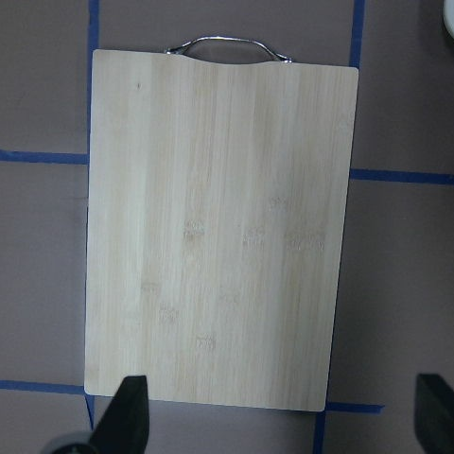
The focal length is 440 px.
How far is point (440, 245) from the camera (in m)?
0.425
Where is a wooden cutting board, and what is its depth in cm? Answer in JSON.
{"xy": [220, 161], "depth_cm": 40.9}
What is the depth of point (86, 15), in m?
0.401
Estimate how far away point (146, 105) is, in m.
0.404
